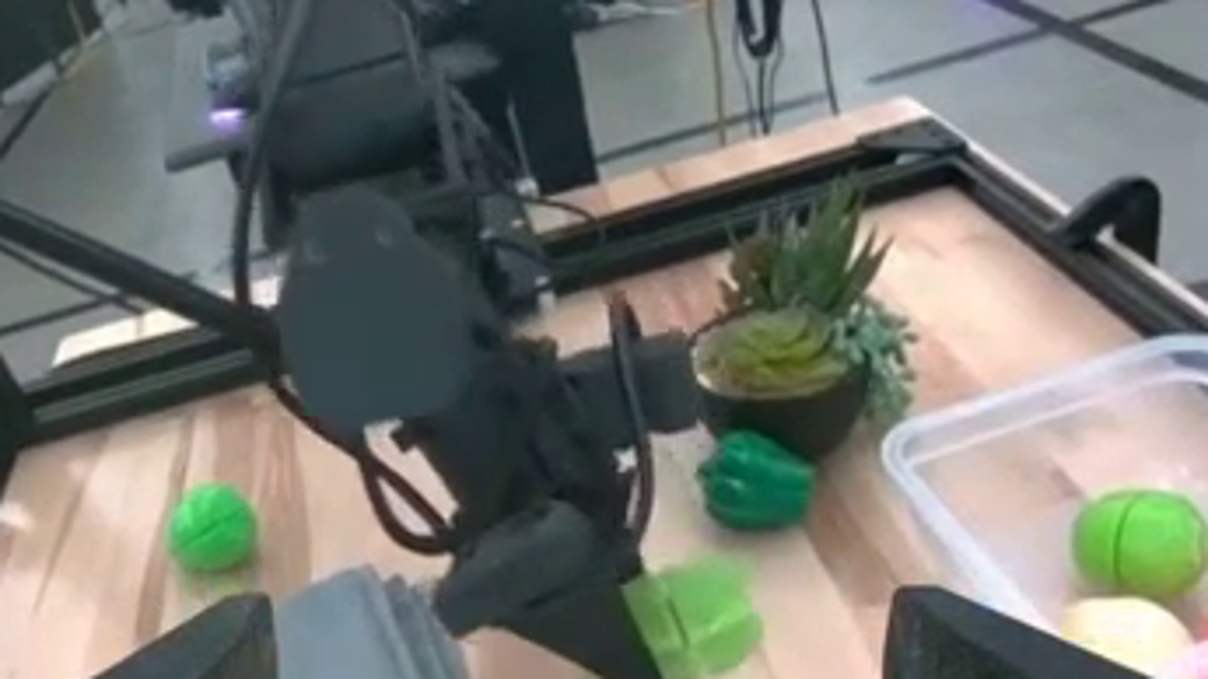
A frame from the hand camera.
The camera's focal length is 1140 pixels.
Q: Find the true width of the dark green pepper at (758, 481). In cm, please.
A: Looks like 5.5 cm.
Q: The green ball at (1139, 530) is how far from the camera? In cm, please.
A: It's about 47.2 cm away.
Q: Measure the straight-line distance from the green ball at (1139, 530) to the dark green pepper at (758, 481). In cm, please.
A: Straight line: 16.8 cm.
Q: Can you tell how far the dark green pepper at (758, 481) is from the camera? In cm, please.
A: The dark green pepper at (758, 481) sits about 56.9 cm away.
